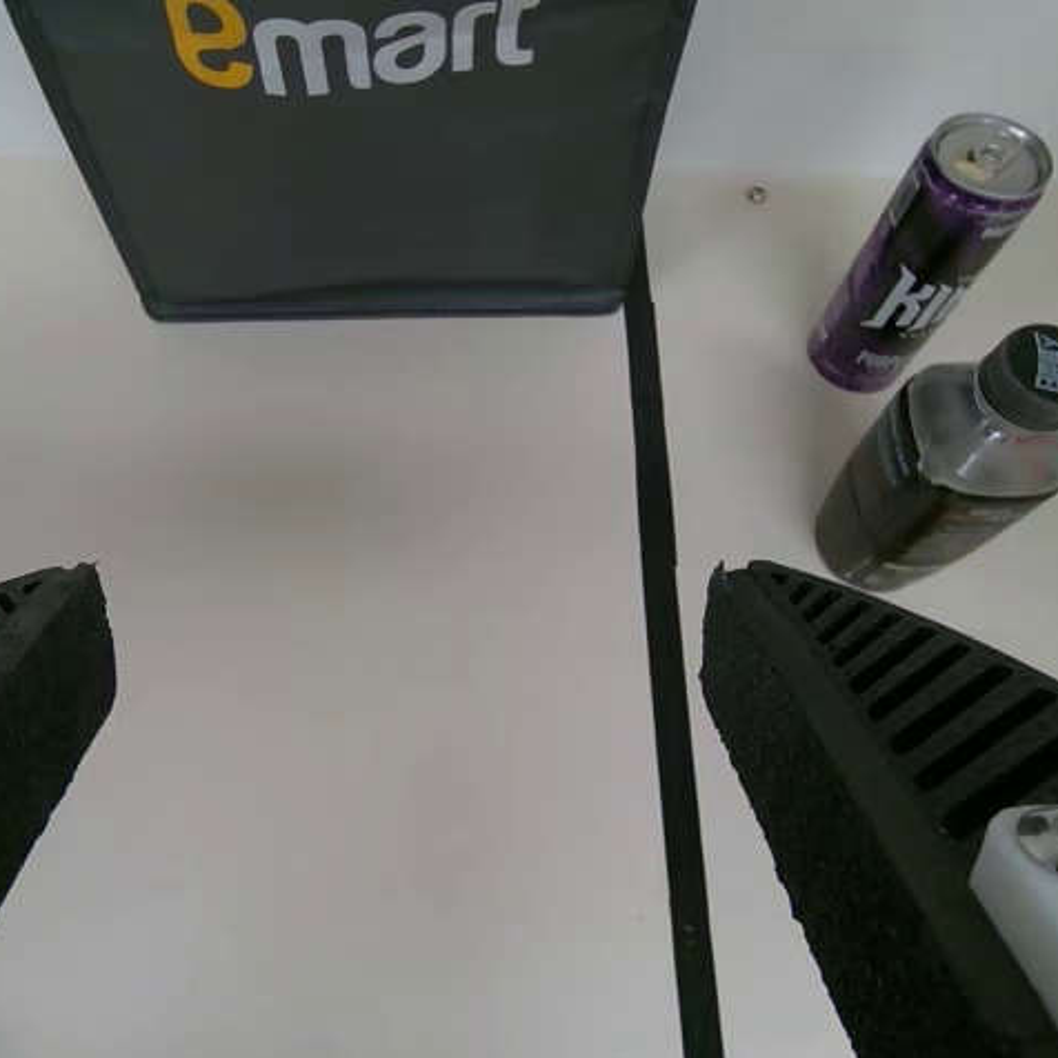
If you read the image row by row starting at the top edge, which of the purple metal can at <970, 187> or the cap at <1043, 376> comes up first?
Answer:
the purple metal can
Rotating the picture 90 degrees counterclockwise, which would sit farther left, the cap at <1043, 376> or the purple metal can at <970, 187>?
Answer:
the purple metal can
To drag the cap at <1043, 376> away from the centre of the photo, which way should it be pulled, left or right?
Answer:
right
